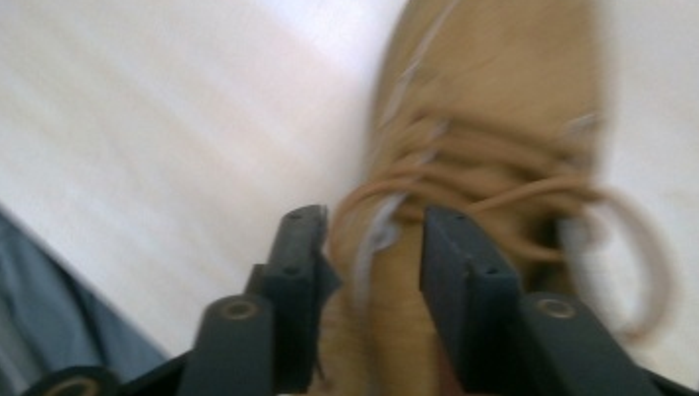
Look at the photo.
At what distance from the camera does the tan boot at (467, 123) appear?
Around 16 cm.
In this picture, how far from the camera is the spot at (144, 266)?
Around 24 cm.
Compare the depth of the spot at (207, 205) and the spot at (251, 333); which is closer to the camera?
The spot at (251, 333) is the nearer one.
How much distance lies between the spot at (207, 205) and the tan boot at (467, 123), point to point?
About 15 cm.
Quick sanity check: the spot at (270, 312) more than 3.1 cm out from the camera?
Yes.
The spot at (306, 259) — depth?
Estimated at 8 cm.
